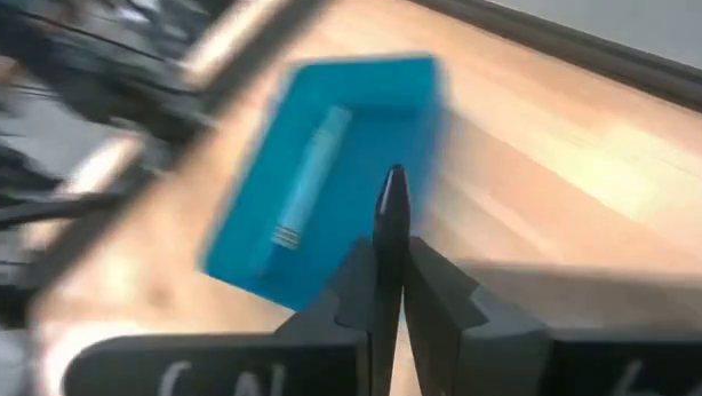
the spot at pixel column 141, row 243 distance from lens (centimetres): 54.1
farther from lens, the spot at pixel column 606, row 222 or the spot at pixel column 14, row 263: spot at pixel column 14, row 263
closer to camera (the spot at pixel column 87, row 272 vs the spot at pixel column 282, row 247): spot at pixel column 282, row 247
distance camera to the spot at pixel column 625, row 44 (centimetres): 31.2
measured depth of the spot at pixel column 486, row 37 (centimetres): 40.5
